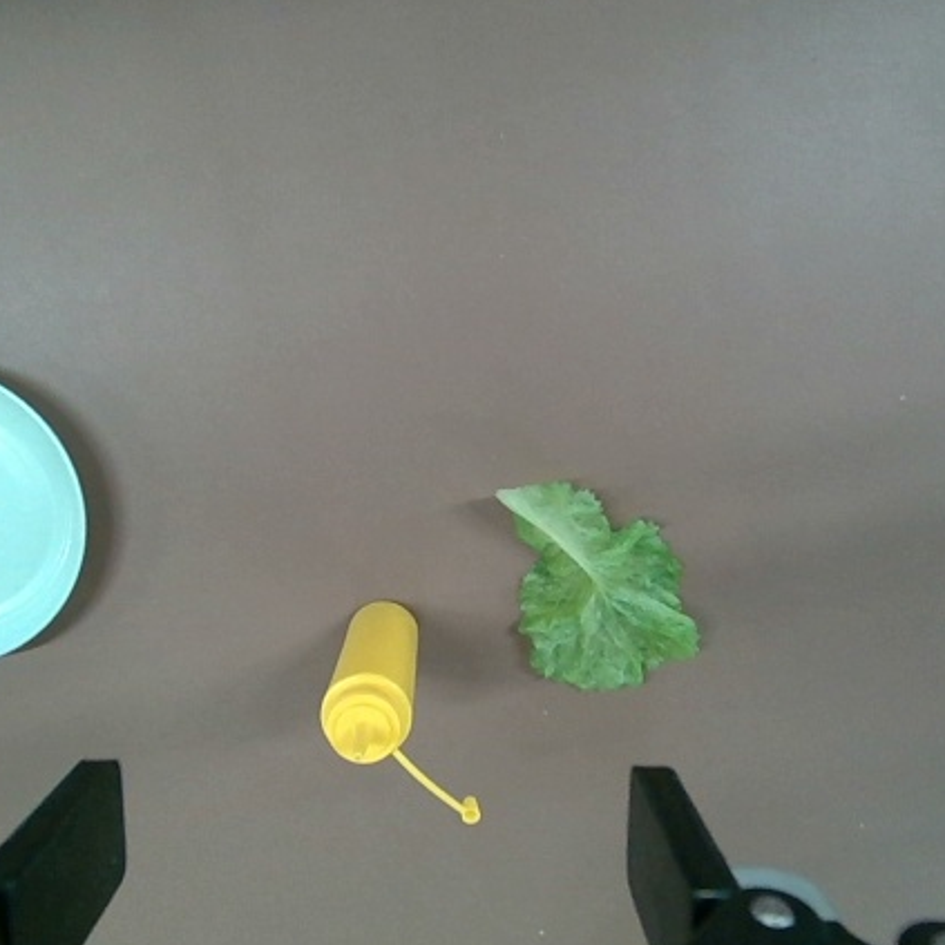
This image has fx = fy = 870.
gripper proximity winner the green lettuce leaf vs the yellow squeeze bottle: The yellow squeeze bottle.
